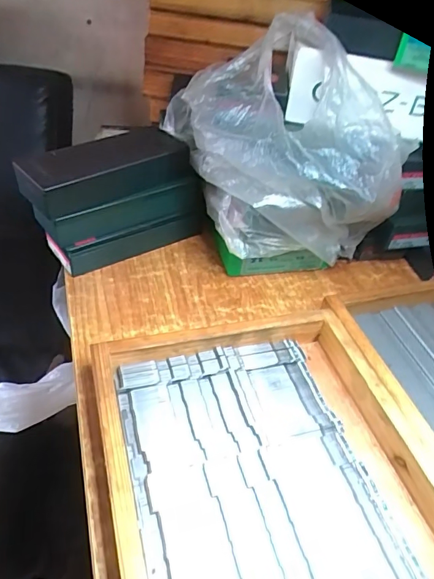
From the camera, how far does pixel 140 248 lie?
1.478 feet

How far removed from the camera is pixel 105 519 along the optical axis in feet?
0.875

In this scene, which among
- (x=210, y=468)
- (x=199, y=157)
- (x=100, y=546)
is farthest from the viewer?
(x=199, y=157)

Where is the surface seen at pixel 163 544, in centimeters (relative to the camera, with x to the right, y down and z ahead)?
(-3.0, 14.3, 25.2)

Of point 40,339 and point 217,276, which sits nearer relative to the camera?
point 217,276

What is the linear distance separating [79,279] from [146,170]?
0.119 metres

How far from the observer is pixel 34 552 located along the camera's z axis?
0.847 m

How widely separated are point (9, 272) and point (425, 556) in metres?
0.704

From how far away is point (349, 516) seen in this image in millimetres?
276

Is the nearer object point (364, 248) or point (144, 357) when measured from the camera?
point (144, 357)

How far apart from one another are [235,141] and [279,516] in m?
0.273

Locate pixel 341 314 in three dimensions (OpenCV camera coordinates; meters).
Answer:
(0.105, 0.021, 0.378)

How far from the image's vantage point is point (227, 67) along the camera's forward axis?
382 mm

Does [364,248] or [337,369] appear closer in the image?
[337,369]

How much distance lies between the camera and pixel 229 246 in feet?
1.339

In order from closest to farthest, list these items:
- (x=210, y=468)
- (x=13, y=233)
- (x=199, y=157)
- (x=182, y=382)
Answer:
1. (x=210, y=468)
2. (x=182, y=382)
3. (x=199, y=157)
4. (x=13, y=233)

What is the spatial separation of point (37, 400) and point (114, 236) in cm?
34.5

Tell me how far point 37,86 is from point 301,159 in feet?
1.556

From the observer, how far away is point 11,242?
729mm

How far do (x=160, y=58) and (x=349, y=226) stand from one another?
289 millimetres

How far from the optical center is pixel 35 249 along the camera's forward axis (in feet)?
2.429

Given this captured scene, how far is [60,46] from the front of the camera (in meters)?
0.672

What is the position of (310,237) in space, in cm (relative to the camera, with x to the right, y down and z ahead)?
(8.6, -4.7, 41.1)
